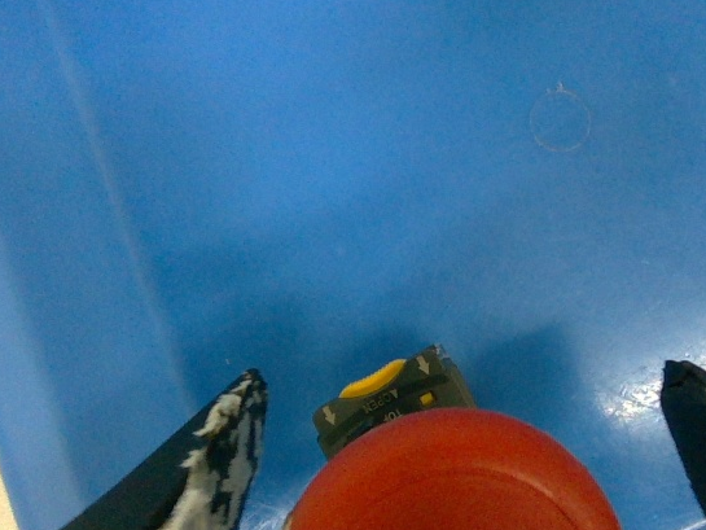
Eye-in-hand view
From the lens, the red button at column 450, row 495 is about 6.2 centimetres away.
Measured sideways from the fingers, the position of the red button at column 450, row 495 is 0.6 centimetres to the left.
